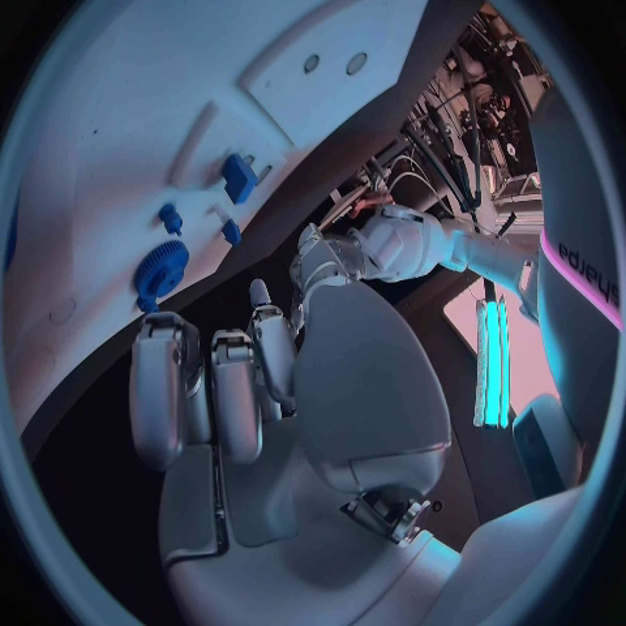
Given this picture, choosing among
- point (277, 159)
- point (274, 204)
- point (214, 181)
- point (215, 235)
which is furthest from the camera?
point (274, 204)

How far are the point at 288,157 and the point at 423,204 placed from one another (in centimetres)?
134.5

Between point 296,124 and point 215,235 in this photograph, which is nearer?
point 296,124

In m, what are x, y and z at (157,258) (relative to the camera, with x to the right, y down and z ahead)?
(-0.128, -0.037, 0.114)

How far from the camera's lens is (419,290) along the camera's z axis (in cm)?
258.4

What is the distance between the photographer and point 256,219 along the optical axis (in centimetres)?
27.3

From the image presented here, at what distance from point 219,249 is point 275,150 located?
0.157 metres

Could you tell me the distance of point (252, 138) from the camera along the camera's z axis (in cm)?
10.1

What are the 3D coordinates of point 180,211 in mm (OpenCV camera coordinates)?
(-103, -66, 112)

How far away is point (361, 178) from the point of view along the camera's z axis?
1.333m

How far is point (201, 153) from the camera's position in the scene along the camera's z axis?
7.7 centimetres

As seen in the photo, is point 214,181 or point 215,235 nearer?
point 214,181

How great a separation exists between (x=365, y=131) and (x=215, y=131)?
0.983 ft

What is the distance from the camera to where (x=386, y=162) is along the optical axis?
36.99 inches

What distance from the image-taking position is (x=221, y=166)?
10.1 cm

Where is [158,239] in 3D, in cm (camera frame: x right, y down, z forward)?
(-12.4, -4.9, 11.0)

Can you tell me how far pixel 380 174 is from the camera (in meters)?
1.012

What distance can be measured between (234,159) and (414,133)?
0.605 metres

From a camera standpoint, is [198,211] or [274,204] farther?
[274,204]

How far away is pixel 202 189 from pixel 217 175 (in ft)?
0.045

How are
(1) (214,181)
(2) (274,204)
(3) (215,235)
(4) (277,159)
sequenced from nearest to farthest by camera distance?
(1) (214,181), (4) (277,159), (3) (215,235), (2) (274,204)

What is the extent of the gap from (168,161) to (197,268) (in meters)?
0.178

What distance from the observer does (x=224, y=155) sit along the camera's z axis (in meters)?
0.095
